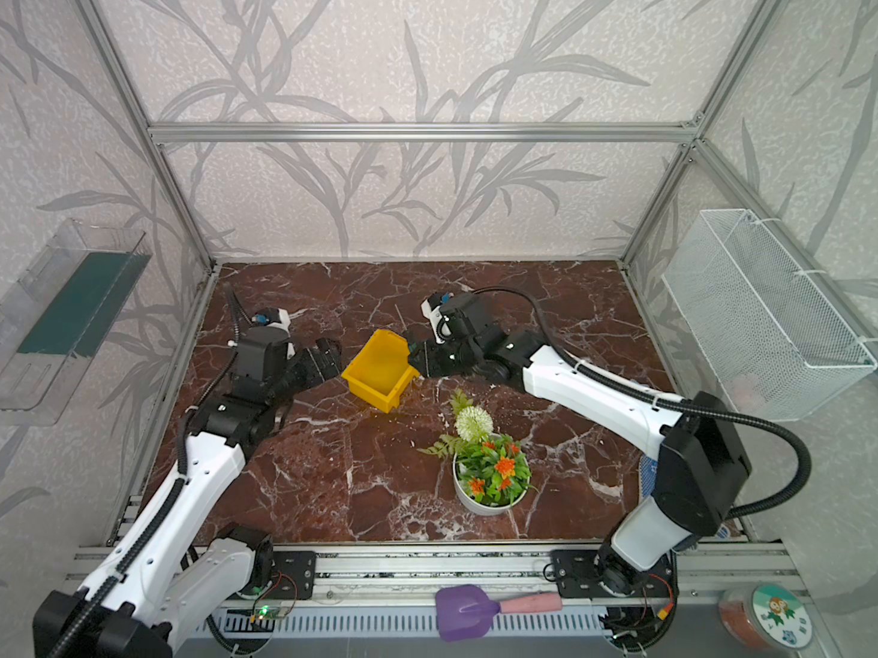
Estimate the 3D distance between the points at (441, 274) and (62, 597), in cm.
98.1
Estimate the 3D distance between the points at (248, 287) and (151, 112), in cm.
45.3
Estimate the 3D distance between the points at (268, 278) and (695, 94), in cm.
107.8
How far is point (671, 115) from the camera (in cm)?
96.0
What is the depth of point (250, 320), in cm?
68.5
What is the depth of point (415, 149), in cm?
102.7
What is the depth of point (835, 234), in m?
0.695
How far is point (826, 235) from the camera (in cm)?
70.9
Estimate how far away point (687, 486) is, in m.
0.445
